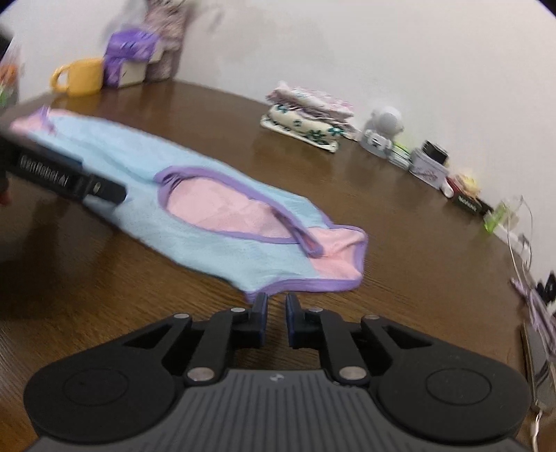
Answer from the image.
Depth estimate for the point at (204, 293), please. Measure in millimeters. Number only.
173
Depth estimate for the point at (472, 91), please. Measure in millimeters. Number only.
477
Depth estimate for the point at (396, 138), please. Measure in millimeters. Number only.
627
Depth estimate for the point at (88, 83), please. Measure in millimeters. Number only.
401
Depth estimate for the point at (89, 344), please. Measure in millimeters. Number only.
116
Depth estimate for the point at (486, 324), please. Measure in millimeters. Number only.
241
